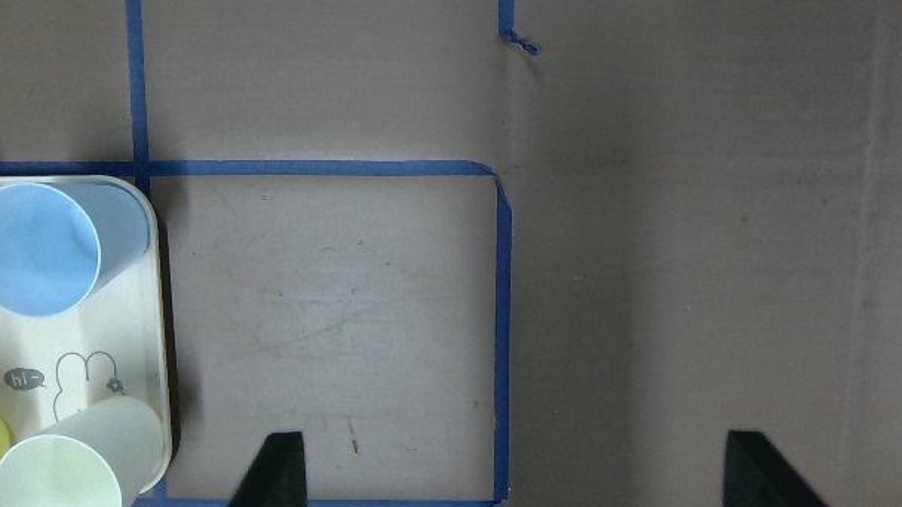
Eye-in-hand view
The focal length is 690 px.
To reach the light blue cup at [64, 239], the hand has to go left.
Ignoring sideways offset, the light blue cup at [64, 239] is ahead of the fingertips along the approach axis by 29.2cm.
